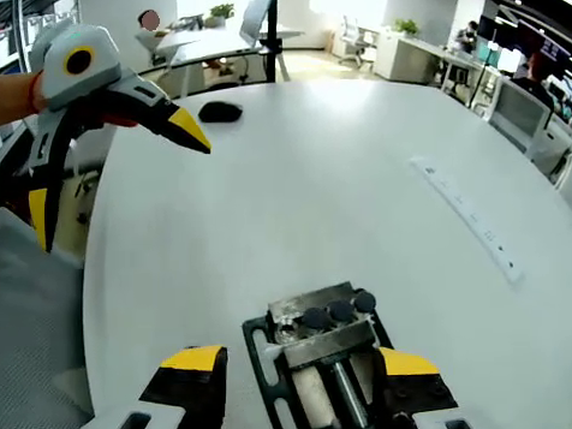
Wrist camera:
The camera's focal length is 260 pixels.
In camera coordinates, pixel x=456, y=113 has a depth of 27 inches.
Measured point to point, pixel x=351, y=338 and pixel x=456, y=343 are 6 inches apart.
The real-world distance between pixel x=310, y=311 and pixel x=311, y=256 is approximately 5 inches.
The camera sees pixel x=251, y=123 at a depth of 20 inches.
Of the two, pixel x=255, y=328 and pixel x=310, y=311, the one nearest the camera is pixel x=310, y=311.
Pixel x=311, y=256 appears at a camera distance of 12 inches.
